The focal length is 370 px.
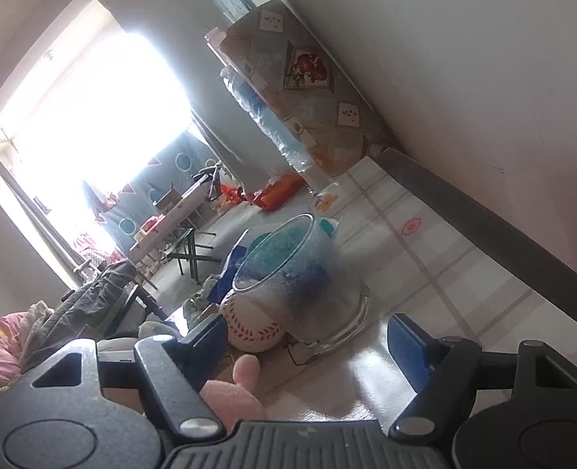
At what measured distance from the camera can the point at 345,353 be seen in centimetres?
23.6

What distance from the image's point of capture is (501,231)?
0.212 meters

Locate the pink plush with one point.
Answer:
(232, 395)

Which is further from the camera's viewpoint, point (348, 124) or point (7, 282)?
point (7, 282)

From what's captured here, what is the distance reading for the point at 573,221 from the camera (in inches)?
14.08

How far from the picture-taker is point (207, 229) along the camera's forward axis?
3.454m

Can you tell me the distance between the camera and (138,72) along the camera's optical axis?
3.196 metres

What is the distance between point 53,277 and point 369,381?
3.392 metres

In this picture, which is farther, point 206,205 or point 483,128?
point 206,205

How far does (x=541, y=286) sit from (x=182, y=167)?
13.148 ft

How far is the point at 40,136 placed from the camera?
3.280m

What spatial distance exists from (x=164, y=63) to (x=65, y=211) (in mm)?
2004

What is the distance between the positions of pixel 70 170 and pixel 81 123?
52.3cm

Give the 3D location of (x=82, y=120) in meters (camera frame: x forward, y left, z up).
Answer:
(3.302, 2.169, 1.178)

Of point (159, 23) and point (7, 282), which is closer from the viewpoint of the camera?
point (159, 23)

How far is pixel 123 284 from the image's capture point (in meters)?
1.362

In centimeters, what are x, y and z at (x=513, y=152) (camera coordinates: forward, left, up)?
(40.6, -28.9, 10.6)

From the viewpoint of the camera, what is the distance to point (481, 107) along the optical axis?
406 millimetres
